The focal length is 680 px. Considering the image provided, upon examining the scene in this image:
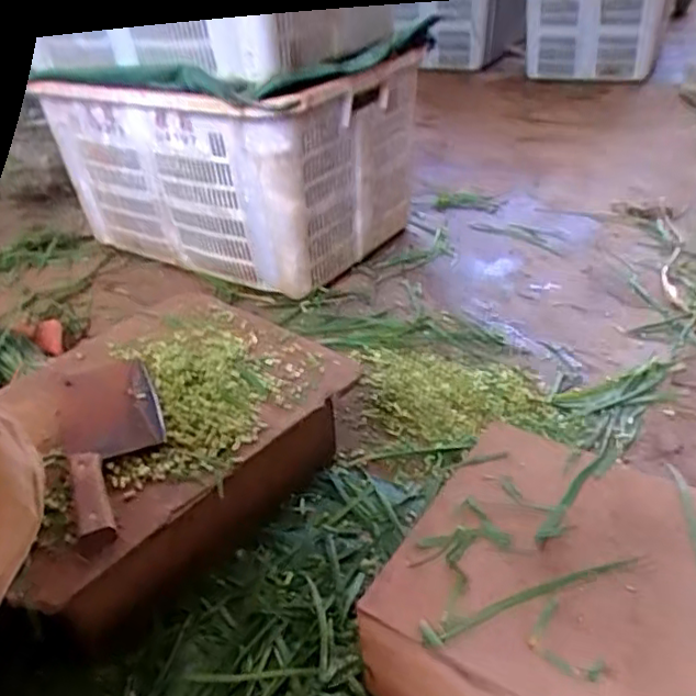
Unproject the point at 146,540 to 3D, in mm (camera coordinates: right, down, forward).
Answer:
(-182, 174, 615)

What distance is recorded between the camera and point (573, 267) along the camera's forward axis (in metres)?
1.237

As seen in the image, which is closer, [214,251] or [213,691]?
[213,691]

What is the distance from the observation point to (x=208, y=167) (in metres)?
1.171

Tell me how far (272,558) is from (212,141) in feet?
2.269

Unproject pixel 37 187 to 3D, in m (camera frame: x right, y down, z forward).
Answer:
(-0.818, -0.424, 1.794)

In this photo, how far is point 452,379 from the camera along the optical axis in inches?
38.39

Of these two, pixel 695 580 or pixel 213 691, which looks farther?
pixel 213 691

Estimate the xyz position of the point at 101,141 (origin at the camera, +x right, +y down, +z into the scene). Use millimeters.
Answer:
(-477, -400, 1317)

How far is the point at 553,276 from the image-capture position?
4.019ft

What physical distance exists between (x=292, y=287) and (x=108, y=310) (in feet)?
1.197

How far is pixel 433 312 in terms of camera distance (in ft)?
3.842

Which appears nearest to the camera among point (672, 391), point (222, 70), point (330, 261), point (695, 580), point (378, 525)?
point (695, 580)

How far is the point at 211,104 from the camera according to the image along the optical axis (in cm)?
106.6

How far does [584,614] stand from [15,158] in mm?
1705

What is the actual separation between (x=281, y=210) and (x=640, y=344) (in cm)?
60.7

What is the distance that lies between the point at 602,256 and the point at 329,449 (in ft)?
2.288

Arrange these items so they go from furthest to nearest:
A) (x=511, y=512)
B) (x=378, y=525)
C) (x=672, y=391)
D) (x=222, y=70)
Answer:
(x=222, y=70), (x=672, y=391), (x=378, y=525), (x=511, y=512)

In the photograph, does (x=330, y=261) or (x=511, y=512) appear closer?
(x=511, y=512)

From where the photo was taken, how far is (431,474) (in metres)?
0.843

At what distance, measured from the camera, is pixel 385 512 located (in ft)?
2.618

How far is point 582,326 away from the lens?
107.8 centimetres

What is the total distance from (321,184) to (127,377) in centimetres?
57.2
